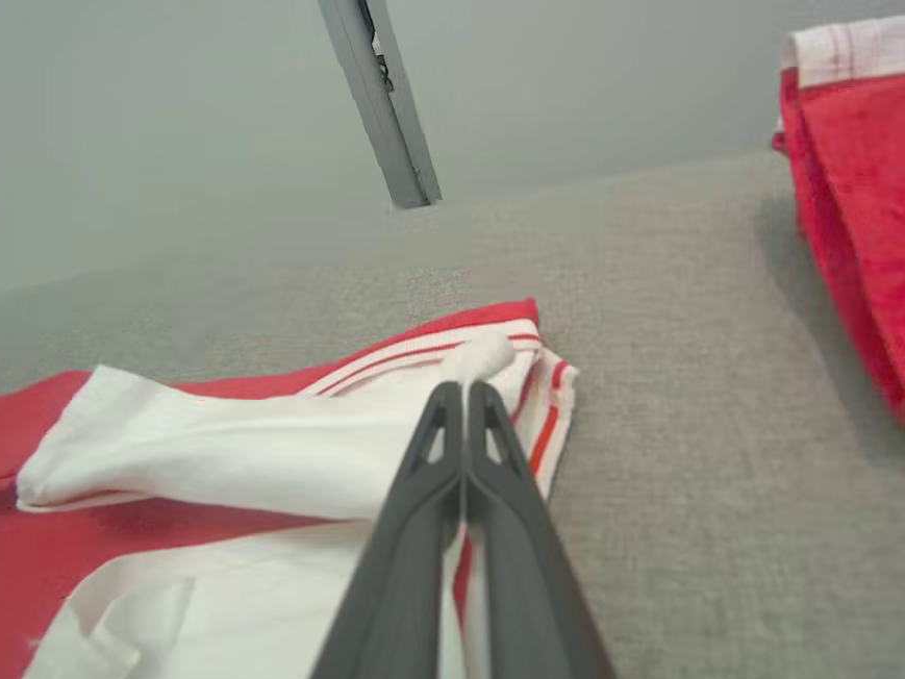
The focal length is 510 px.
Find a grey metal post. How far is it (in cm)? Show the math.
Position in the image: (382, 104)
Opposite edges: (357, 108), (411, 90)
Apparent span = √((411 − 357)² + (108 − 90)²) = 57 px
True span ≈ 6.5 cm
Distance from the camera = focal length × true span ÷ apparent span = 510 × 6.5 ÷ 57 = 58.2 cm
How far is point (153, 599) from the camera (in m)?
0.134
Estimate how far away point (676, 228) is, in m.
0.229
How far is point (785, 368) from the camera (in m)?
0.153
